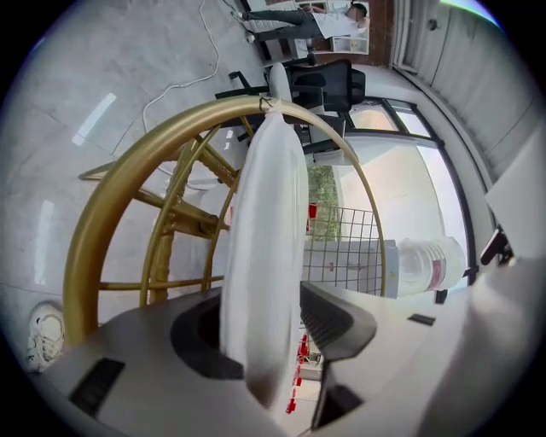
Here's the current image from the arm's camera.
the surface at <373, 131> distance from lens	117.8 cm
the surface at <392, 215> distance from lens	99.2 cm
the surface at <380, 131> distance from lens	114.8 cm
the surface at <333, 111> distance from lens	101.7 cm
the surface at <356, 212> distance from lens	112.2 cm
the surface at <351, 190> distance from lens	118.2 cm
